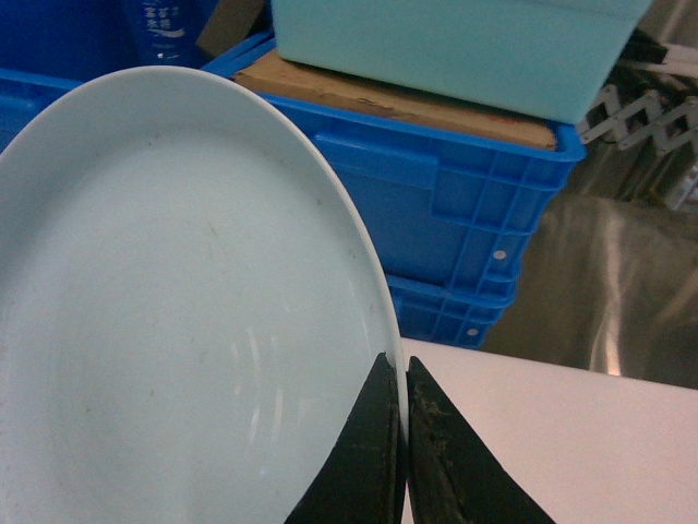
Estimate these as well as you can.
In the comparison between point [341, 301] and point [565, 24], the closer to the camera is point [341, 301].
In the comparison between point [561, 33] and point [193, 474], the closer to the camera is point [193, 474].
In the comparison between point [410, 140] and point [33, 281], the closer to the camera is point [33, 281].
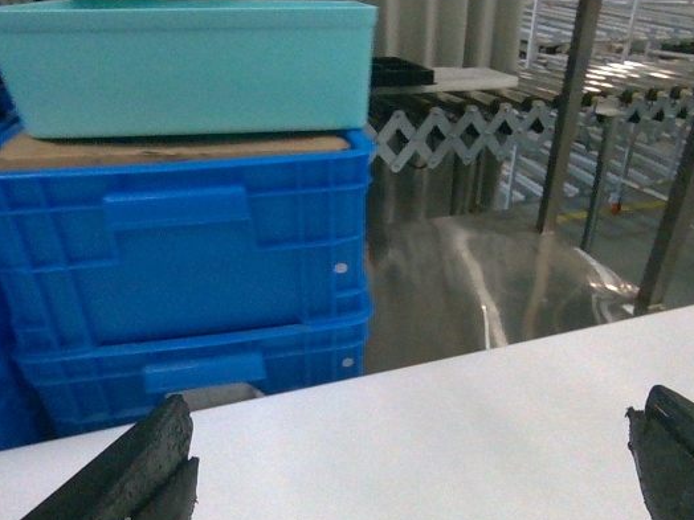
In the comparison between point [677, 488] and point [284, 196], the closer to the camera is point [677, 488].
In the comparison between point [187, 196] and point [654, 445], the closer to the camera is point [654, 445].
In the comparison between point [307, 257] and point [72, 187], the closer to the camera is point [72, 187].
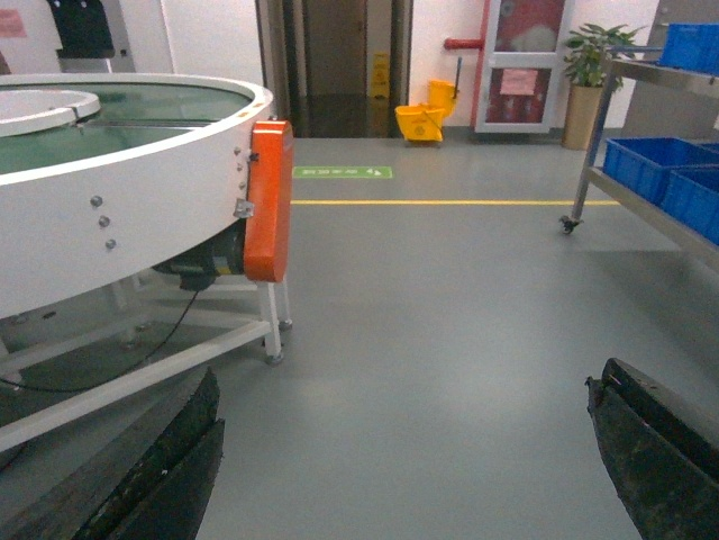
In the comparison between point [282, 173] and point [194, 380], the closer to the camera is point [194, 380].
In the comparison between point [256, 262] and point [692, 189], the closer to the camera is point [256, 262].
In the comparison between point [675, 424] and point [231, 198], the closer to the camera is point [675, 424].
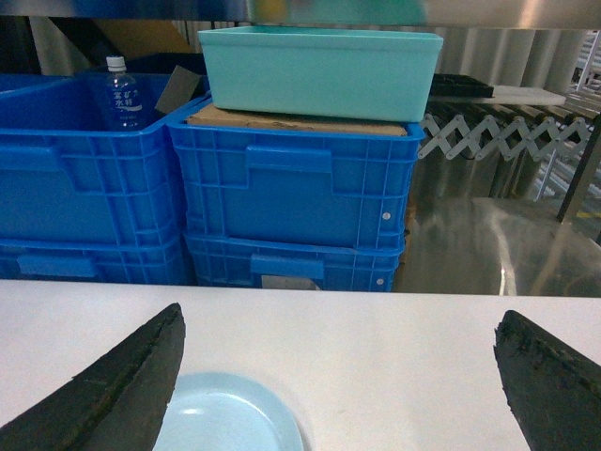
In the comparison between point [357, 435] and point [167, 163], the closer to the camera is point [357, 435].
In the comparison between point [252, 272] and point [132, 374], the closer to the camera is point [132, 374].
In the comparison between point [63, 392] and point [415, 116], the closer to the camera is point [63, 392].
